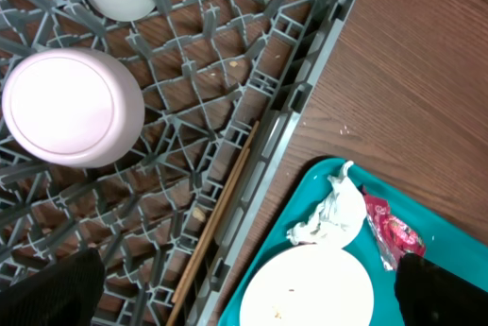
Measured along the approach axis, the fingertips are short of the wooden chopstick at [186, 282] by 19.9 cm.
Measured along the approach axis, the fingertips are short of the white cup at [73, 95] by 18.4 cm.
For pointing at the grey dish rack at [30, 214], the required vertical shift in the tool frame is down.
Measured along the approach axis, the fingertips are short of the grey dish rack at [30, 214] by 20.5 cm.
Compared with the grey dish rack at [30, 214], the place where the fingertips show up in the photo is lower.
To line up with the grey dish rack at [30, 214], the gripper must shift left.
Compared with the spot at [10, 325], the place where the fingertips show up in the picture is higher.
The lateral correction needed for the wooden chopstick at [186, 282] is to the left.
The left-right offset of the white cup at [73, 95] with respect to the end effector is 15.0 cm to the left.
